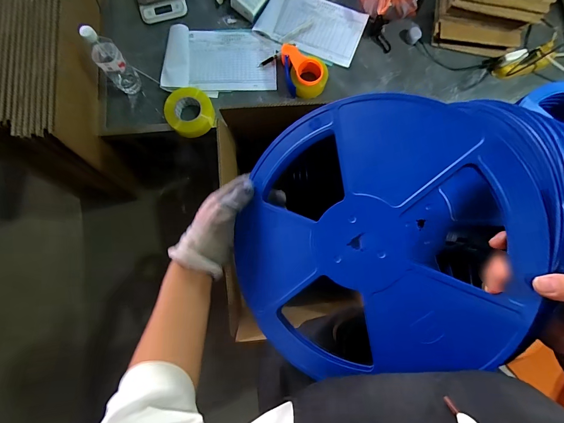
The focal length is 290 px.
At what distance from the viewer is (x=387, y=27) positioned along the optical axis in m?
0.917

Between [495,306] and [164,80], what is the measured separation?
0.953 metres

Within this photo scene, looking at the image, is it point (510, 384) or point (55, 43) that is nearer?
point (510, 384)

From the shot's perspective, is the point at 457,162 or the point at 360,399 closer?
the point at 360,399

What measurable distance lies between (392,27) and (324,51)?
9.13 inches

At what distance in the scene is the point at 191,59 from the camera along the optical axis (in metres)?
0.891

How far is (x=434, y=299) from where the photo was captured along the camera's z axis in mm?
279

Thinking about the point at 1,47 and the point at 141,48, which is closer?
the point at 1,47

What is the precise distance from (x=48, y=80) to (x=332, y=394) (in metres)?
0.851

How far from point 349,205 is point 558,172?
0.187 m

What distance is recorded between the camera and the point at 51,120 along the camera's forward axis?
2.081 feet

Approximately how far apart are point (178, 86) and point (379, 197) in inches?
31.16

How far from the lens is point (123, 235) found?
1357mm

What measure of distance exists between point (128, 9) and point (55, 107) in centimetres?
48.5

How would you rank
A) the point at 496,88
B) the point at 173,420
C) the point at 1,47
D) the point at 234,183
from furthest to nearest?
the point at 496,88 → the point at 1,47 → the point at 234,183 → the point at 173,420

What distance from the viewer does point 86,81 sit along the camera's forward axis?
794 mm

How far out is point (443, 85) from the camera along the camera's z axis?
920 millimetres

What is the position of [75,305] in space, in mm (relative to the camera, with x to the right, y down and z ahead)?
(-854, 390, 1189)

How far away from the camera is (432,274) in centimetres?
28.3

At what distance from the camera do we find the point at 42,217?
109.9 cm

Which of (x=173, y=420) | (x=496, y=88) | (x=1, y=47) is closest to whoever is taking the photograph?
(x=173, y=420)

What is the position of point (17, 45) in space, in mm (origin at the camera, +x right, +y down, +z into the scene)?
(-614, -384, 667)

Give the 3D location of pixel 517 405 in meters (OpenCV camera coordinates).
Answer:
(0.173, 0.142, 0.211)
